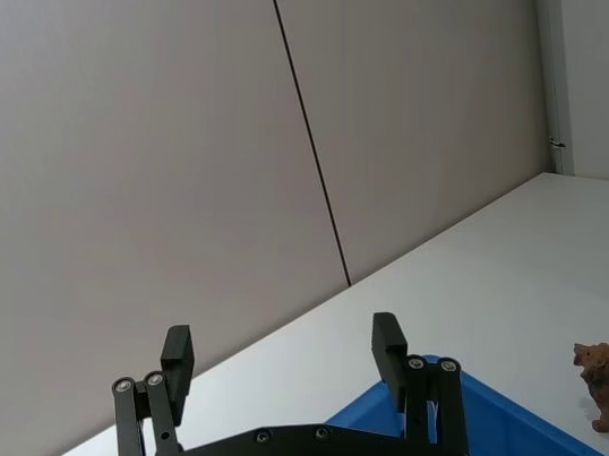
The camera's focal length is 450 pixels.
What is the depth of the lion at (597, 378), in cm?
33.6
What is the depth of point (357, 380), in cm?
44.9
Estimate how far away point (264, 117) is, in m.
0.523
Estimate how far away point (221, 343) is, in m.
0.543
